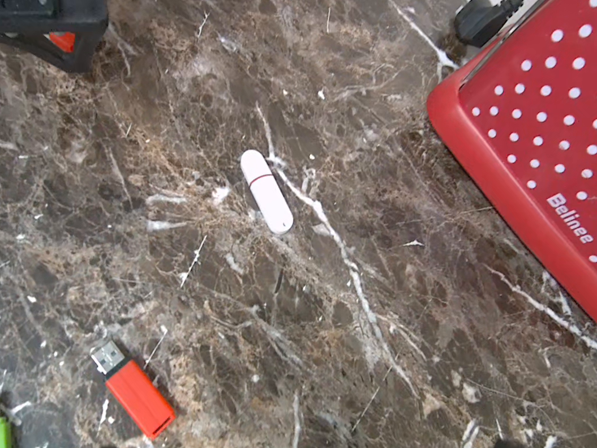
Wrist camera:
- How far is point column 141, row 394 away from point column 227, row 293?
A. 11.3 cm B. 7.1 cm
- B.
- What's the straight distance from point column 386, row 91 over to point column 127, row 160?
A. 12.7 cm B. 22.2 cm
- B.
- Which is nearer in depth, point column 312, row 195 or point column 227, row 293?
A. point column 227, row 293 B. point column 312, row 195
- A.
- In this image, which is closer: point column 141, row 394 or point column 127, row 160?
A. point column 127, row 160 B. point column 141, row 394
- B.
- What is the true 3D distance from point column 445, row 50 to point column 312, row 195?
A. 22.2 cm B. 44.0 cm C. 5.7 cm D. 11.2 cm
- A.
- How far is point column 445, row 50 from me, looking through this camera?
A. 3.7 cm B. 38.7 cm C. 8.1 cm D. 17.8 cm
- B.
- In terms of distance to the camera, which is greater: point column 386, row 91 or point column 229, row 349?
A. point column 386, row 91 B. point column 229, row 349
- A.
